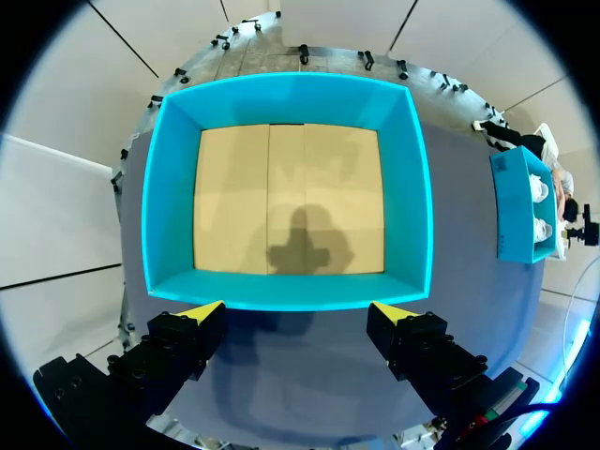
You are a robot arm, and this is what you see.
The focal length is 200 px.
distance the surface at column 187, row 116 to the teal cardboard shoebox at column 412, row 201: 39.7 cm.
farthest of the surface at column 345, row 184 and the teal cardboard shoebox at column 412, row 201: The surface at column 345, row 184.
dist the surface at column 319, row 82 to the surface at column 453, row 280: 48.0 cm.
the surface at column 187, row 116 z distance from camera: 27.5 cm.
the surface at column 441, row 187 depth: 34.6 cm.
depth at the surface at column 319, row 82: 21.9 cm.
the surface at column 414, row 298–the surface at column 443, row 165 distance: 33.1 cm.
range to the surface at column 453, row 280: 34.6 cm.
